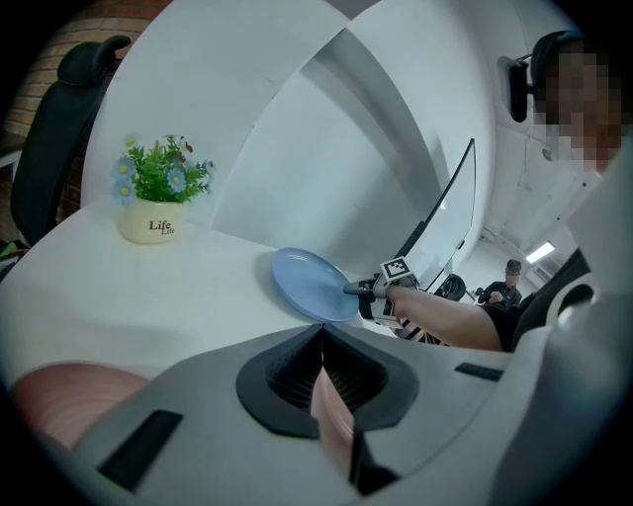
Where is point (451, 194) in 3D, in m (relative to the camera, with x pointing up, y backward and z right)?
(0.297, -0.588, 0.678)

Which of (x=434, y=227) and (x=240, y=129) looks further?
(x=434, y=227)

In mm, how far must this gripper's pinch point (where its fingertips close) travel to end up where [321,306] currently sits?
251

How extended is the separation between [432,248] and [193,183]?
1.13 metres

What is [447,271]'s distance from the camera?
8.456 feet

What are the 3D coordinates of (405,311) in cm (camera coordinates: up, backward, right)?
(-12.9, -28.3, 18.5)

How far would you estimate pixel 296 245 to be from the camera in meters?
0.72

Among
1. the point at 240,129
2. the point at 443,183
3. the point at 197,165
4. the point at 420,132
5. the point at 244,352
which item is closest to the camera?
the point at 244,352

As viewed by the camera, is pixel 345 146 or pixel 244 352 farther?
pixel 345 146

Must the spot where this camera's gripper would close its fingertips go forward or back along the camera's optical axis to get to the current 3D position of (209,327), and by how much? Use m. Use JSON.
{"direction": "forward", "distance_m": 0.047}

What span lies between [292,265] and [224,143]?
346mm

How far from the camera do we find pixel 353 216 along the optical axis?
0.78 meters

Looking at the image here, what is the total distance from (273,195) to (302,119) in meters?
0.30

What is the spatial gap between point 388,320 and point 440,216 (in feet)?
2.26

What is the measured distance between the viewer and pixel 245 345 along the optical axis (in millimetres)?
67

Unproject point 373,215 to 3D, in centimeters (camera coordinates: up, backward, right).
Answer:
(21.6, -85.0, 32.4)

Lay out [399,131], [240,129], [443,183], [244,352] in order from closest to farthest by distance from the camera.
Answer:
[244,352]
[240,129]
[399,131]
[443,183]

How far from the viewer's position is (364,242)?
944 mm

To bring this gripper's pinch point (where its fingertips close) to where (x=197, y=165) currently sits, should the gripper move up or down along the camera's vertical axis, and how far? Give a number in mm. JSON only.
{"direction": "up", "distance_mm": 200}

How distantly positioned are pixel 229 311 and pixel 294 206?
49.8cm

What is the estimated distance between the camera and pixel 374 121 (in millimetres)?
525

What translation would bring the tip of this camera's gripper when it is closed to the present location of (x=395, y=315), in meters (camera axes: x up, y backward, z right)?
(-0.087, -0.183, 0.159)

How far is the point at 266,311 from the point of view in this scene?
0.793 ft

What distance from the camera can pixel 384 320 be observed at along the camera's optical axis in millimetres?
294

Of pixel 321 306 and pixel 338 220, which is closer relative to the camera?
pixel 321 306

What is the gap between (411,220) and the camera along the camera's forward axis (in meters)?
1.07

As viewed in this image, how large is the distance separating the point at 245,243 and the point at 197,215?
0.14 m
